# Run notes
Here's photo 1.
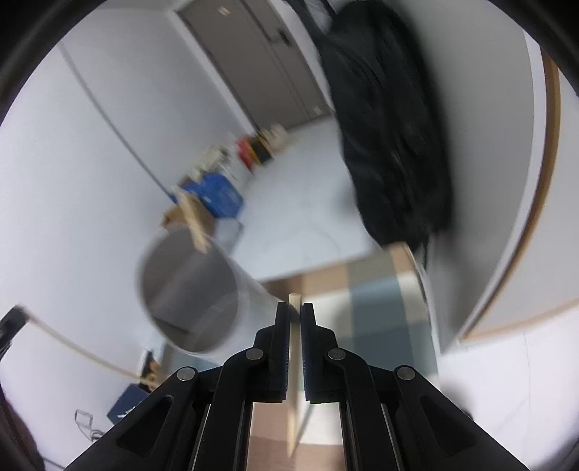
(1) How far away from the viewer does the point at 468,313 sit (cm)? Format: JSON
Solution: {"estimate_cm": 27.7}
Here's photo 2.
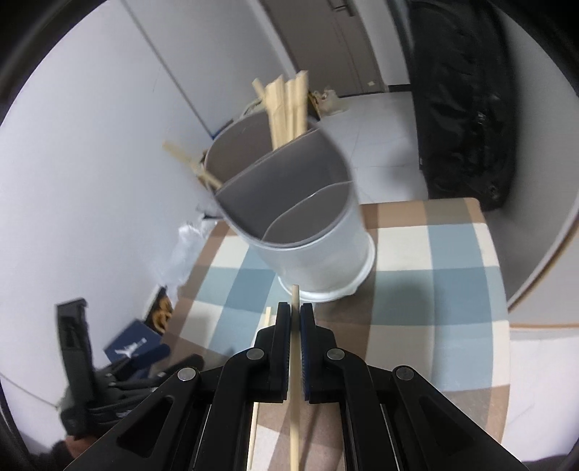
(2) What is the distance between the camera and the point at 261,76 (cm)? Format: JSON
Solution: {"estimate_cm": 147.1}
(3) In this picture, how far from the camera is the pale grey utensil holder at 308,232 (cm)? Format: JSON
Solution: {"estimate_cm": 16.8}
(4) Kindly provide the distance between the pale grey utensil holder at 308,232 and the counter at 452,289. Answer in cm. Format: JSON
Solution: {"estimate_cm": 15.8}
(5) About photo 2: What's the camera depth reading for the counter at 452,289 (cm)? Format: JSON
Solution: {"estimate_cm": 18.1}
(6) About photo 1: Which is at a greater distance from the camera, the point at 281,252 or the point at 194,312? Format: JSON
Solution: {"estimate": "point at 281,252"}
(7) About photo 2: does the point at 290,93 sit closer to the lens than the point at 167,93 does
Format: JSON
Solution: {"estimate": true}
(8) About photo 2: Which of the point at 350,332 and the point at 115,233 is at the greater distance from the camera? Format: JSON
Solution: {"estimate": "point at 115,233"}
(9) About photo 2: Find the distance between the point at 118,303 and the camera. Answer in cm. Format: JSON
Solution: {"estimate_cm": 74.9}
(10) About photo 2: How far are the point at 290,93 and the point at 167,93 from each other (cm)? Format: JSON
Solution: {"estimate_cm": 119.9}
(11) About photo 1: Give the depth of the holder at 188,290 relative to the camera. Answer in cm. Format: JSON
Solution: {"estimate_cm": 20.7}
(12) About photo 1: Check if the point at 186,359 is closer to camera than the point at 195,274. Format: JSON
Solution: {"estimate": false}
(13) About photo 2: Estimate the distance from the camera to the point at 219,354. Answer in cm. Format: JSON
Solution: {"estimate_cm": 24.0}
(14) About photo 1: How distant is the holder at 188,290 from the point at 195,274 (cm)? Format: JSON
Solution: {"estimate_cm": 2.0}
